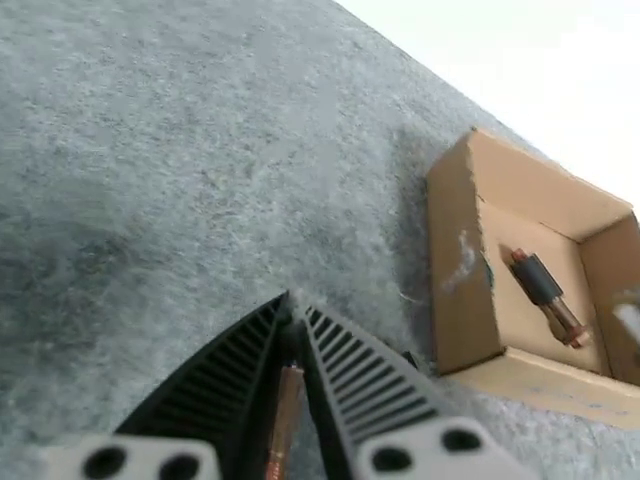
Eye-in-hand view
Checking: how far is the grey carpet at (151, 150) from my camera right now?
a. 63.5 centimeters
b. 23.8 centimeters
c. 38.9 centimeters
b
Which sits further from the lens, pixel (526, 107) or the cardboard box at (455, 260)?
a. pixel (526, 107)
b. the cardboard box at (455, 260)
a
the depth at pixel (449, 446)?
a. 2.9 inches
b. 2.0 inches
a
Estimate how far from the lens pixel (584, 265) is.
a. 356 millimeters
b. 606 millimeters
a
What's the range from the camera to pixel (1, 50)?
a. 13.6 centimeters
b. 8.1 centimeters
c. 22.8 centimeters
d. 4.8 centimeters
c
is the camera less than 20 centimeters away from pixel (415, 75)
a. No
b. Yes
a
